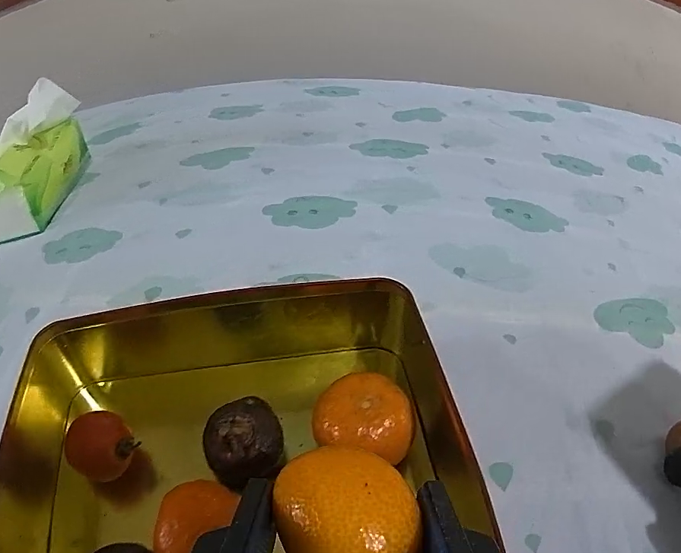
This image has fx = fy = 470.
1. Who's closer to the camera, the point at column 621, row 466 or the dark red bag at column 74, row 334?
No dark red bag in view.
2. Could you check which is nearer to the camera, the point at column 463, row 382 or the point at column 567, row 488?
The point at column 567, row 488.
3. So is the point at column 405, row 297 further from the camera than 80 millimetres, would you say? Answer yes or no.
Yes.
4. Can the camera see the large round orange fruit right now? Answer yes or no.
Yes.
